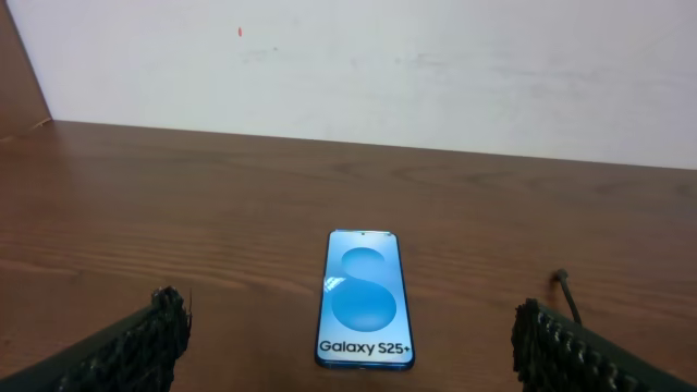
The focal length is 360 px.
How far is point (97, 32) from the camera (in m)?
0.530
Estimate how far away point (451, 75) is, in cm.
54.2
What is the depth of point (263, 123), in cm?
59.1
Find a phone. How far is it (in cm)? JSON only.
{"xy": [364, 326], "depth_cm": 28.3}
